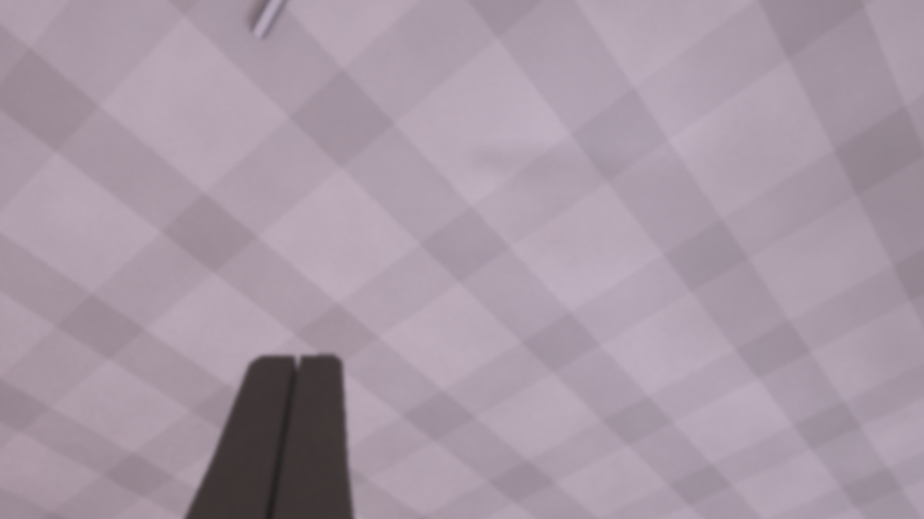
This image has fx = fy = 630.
1. Point (x=353, y=219): how far in front of the fingers, along the direction the hand points, in millimeters? Reply in plain English.
89 millimetres forward.
2. fingertips to point (x=99, y=398), forward component along the gripper's axis only, in millimeters? Reply in plain English.
Point (x=99, y=398): 85 millimetres.
3. In the photo, does point (x=99, y=398) appear to the left of the hand? Yes or no?
Yes.
4. side-to-side offset of point (x=353, y=219) from fingertips
Use millimeters. Reply in plain English.
Probably 3 millimetres right.
